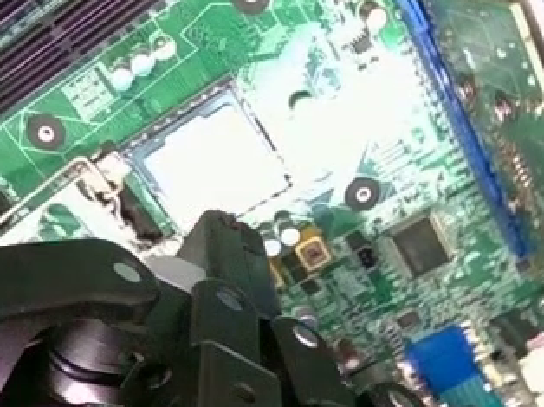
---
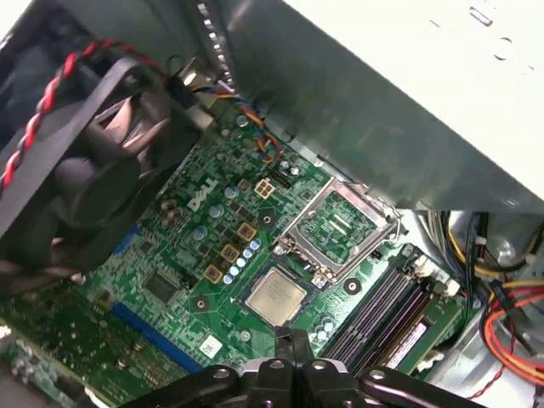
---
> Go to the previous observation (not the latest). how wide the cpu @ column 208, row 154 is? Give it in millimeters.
39 mm.
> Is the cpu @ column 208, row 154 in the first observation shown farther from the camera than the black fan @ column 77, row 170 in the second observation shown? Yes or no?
Yes.
